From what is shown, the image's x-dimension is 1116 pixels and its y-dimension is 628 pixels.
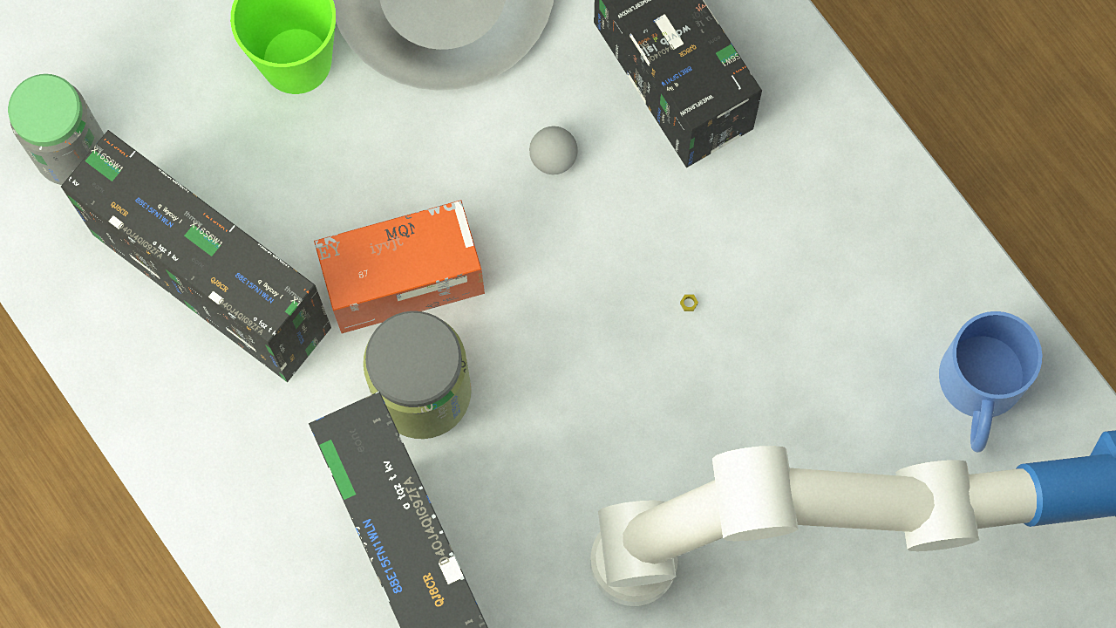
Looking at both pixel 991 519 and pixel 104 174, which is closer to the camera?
pixel 991 519

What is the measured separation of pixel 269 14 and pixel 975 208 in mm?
1138

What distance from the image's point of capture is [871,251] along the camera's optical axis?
2130 mm

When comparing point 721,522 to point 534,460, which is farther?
point 534,460

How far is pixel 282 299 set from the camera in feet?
6.479

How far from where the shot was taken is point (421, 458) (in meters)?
2.090

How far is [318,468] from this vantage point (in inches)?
82.22

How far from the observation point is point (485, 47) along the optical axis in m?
2.163

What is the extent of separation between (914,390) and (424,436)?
1.306 ft

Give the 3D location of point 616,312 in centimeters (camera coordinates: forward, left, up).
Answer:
(211.8, -4.8, 0.1)

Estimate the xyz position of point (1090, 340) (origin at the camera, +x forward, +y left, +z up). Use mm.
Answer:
(2970, -609, -30)

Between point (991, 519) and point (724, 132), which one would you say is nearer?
point (991, 519)

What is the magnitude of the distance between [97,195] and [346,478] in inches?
13.90

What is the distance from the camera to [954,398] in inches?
81.84

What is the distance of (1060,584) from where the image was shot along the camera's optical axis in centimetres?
206.4

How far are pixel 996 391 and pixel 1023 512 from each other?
0.233 metres

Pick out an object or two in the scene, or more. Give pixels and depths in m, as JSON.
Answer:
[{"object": "cup", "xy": [287, 40], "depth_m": 2.171}, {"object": "box", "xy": [400, 266], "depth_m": 2.045}]

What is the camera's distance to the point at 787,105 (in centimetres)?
216.0
